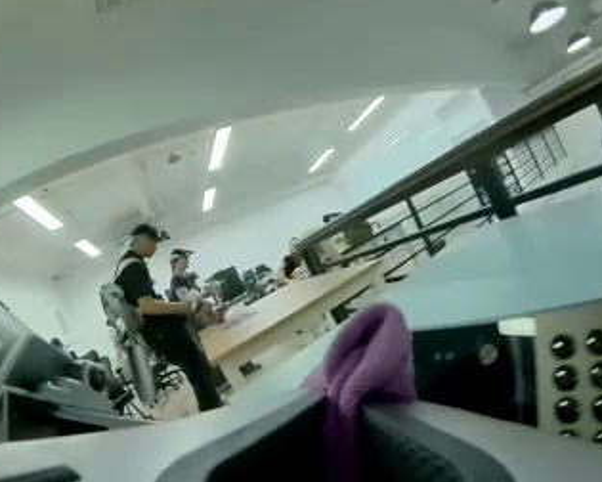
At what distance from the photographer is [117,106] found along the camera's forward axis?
176.2 centimetres

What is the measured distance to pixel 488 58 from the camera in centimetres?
354.7

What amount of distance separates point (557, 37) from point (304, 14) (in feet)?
15.100

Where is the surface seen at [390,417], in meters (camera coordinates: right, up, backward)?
(0.027, -0.055, -0.078)

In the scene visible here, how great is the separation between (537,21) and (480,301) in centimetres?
390.0

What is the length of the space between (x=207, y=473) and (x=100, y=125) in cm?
227.7

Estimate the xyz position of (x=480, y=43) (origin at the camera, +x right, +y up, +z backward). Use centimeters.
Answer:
(270.2, 313.8, -344.5)

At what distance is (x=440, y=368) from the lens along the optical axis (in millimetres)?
122

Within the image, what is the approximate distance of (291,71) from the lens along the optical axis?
2.293 metres

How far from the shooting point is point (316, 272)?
6.701 feet

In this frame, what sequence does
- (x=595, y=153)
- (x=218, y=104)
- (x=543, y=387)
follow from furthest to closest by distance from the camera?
1. (x=595, y=153)
2. (x=218, y=104)
3. (x=543, y=387)

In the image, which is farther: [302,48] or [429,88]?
[429,88]

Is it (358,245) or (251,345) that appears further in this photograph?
(358,245)

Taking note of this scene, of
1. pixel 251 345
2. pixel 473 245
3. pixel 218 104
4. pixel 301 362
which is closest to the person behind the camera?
pixel 301 362

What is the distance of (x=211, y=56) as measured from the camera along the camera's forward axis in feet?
6.684

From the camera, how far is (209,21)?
6.688ft

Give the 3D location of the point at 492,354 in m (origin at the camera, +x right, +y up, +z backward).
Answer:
(0.081, -0.050, -0.102)

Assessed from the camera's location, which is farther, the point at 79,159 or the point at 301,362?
the point at 79,159

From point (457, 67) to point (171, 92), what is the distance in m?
3.609

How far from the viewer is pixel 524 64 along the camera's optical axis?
397.7cm

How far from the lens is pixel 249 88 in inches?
84.32

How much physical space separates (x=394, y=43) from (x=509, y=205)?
296.1 cm

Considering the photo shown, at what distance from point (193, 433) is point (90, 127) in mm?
2274
